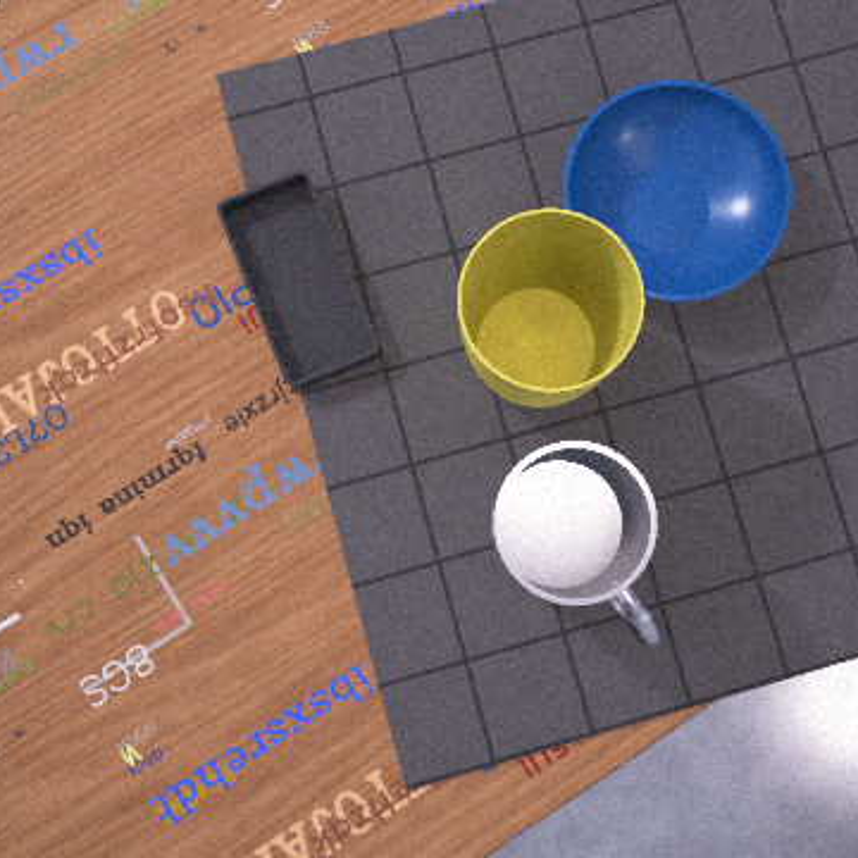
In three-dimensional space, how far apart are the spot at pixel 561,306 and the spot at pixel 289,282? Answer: About 15.6 cm.
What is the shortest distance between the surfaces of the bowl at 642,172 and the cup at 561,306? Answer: About 0.9 cm.
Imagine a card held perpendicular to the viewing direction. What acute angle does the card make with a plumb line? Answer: About 83 degrees.
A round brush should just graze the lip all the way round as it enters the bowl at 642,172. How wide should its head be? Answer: About 11.9 cm.
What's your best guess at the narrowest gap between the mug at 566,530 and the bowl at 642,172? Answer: About 9.2 cm.
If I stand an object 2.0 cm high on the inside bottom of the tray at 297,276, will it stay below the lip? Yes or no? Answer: No.
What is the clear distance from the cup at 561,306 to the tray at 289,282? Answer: About 5.0 cm.
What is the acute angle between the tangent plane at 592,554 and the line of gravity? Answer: About 89 degrees.
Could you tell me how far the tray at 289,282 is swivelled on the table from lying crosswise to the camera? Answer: About 68 degrees.
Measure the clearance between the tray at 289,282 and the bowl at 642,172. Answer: About 12.1 cm.
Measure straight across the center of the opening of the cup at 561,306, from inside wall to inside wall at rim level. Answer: About 8.2 cm.
